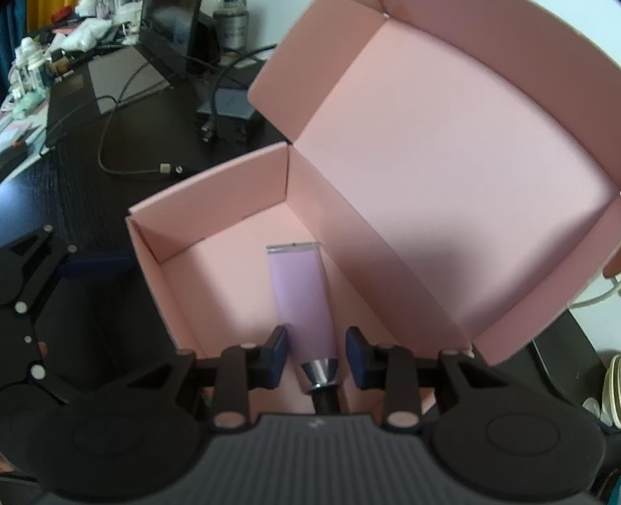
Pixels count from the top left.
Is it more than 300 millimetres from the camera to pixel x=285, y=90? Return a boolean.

false

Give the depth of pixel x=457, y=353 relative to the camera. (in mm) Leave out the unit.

85

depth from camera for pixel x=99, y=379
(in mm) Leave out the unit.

144

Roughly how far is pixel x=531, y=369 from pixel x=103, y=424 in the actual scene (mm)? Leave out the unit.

285

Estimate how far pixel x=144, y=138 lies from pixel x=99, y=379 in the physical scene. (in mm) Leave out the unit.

245

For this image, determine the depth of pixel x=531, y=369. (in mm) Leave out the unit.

187

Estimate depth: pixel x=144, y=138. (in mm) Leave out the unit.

267

